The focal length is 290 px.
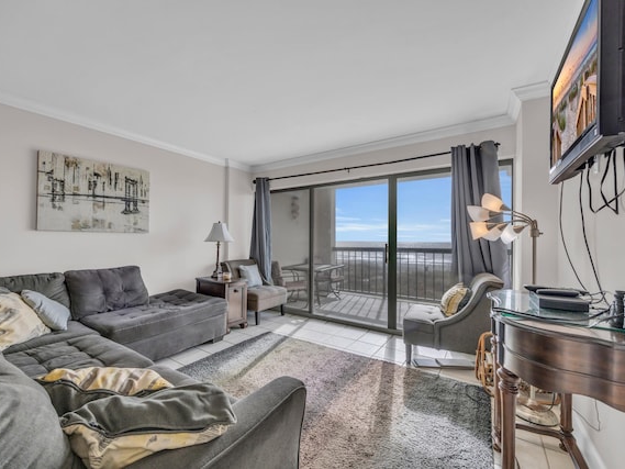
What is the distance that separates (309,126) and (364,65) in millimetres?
1212

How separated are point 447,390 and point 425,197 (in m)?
2.20

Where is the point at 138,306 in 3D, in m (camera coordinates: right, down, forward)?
(-1.86, 0.78, 2.97)

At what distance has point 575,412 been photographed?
194 centimetres

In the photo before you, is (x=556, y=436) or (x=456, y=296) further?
(x=456, y=296)

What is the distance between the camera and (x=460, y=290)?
283 centimetres

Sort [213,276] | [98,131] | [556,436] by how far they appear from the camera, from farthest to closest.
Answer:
[213,276]
[98,131]
[556,436]

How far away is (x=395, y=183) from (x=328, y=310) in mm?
2148

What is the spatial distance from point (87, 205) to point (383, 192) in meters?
3.54

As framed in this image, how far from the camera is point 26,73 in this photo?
2.12 m

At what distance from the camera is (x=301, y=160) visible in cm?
447

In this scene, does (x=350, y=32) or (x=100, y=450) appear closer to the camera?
(x=100, y=450)

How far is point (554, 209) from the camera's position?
2426 mm

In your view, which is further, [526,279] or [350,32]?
[526,279]

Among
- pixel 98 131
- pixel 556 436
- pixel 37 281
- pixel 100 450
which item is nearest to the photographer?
pixel 100 450

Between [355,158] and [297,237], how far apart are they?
5.31 ft

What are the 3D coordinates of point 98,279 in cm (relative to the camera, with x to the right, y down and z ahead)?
(-219, 46, 282)

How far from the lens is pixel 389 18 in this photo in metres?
1.70

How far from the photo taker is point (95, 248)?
10.0ft

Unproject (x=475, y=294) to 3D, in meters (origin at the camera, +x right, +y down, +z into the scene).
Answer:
(1.38, 0.52, 2.52)

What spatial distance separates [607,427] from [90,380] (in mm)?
2337

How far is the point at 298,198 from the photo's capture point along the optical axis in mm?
4798

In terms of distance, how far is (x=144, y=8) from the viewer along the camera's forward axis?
5.12ft
